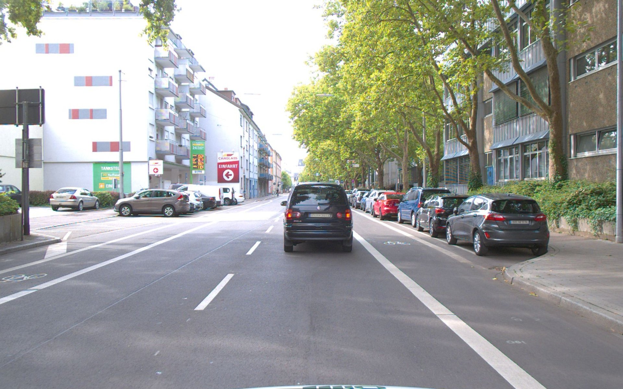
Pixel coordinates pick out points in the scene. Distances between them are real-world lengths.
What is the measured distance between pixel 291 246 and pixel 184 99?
4816 cm

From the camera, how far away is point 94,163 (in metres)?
47.4

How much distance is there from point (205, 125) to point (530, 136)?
51589 mm

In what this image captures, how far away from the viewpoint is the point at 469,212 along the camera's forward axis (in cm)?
1395

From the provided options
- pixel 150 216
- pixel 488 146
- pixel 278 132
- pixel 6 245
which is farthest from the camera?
pixel 278 132

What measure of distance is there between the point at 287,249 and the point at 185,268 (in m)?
2.93

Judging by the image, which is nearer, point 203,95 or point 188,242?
point 188,242

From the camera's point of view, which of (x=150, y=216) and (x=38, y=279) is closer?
(x=38, y=279)

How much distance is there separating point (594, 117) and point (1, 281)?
24908 millimetres

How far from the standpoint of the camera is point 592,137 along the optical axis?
2746cm

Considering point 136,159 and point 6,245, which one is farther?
point 136,159

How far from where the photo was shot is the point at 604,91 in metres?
24.2

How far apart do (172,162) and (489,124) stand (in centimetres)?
3137

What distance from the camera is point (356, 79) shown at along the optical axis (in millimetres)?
30736

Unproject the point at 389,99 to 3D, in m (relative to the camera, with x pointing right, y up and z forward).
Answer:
(4.57, 5.50, 32.77)

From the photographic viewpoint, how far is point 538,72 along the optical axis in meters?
29.4

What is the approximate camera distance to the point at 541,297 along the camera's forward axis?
7.91m

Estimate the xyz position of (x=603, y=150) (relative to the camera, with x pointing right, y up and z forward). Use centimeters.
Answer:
(1355, 183, 2477)

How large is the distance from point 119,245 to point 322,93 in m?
34.4

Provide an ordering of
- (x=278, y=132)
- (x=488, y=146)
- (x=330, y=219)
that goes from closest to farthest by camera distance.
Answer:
(x=330, y=219) < (x=488, y=146) < (x=278, y=132)

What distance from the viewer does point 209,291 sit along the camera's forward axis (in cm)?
826

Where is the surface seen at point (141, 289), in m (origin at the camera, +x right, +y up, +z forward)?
(-2.81, -1.51, 8.42)

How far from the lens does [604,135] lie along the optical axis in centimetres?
2721
